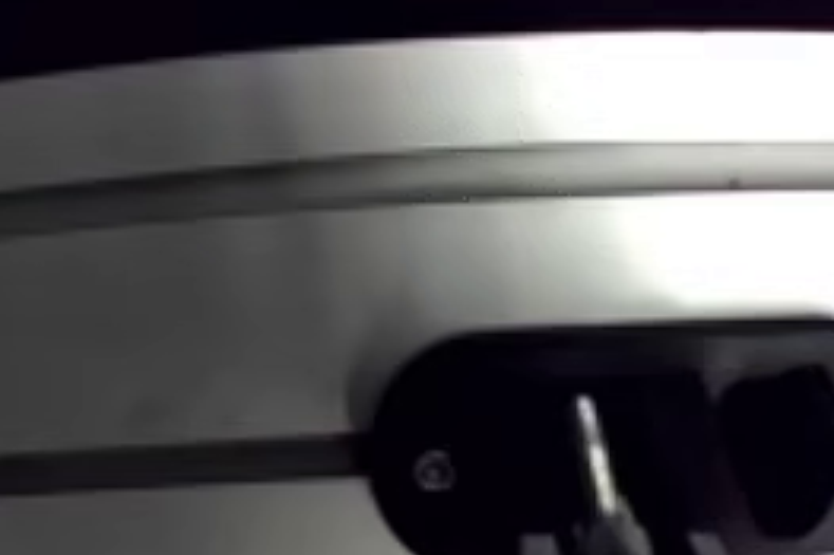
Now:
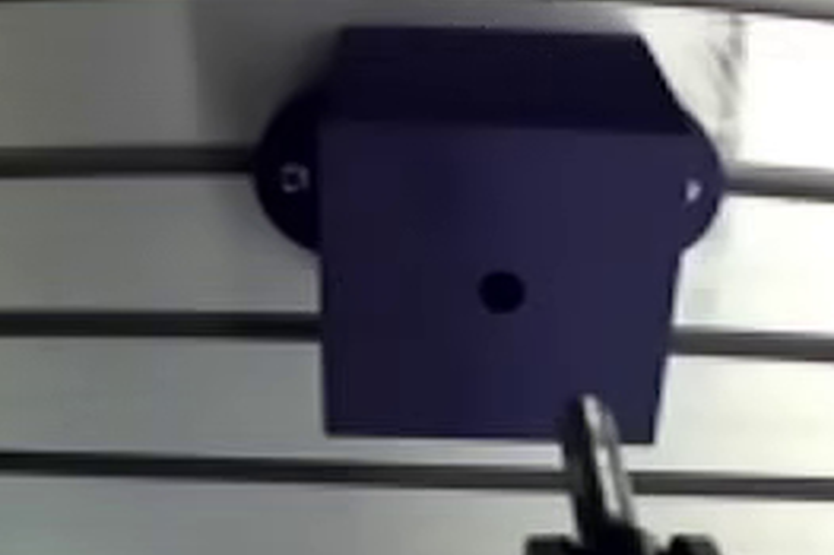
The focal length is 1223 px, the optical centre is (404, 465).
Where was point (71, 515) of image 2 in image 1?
out of view
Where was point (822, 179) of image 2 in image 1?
[14, 465]
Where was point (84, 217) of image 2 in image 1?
out of view
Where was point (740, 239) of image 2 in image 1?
out of view
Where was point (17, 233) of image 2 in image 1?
out of view
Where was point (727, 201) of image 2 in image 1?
out of view
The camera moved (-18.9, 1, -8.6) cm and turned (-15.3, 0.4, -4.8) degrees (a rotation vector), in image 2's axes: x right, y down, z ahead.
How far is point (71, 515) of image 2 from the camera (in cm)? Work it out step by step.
Same point in image 1: out of view, so can't triangulate
Depth by eye ≈ 38.1 cm
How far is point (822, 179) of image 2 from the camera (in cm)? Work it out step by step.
Same point in image 1: (14, 465)
Lens distortion: too large to triangulate
Depth by eye ≈ 30.9 cm
